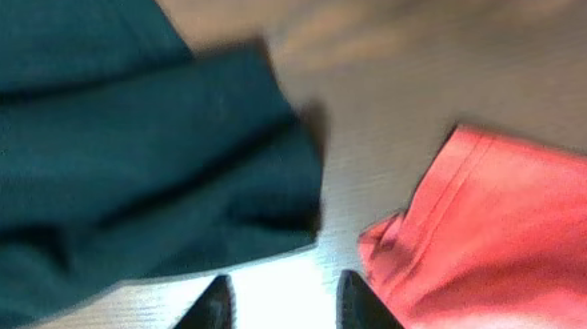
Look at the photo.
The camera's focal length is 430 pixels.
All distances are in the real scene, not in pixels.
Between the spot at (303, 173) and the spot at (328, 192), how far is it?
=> 1.7 cm.
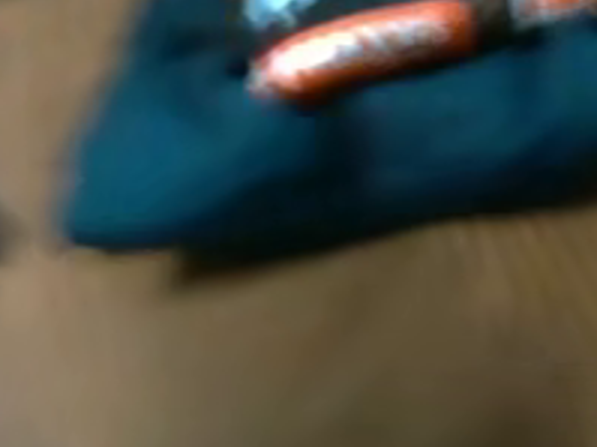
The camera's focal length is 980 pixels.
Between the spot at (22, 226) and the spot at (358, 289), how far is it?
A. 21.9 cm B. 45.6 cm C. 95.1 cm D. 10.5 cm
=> A. 21.9 cm
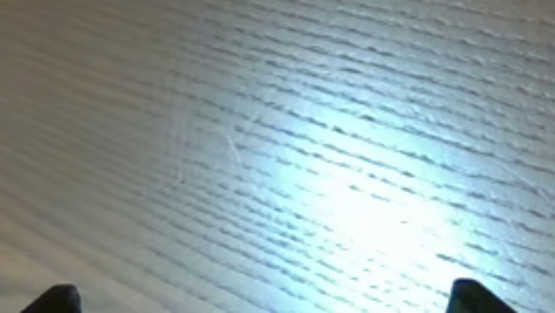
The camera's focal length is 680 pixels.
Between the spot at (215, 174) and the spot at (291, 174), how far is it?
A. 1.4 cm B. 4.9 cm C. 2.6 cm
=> C. 2.6 cm
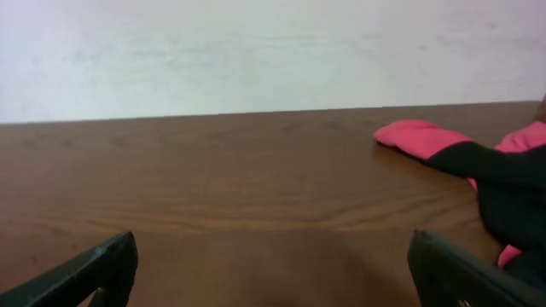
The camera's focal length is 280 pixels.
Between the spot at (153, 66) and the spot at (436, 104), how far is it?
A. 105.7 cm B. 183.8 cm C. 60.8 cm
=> C. 60.8 cm
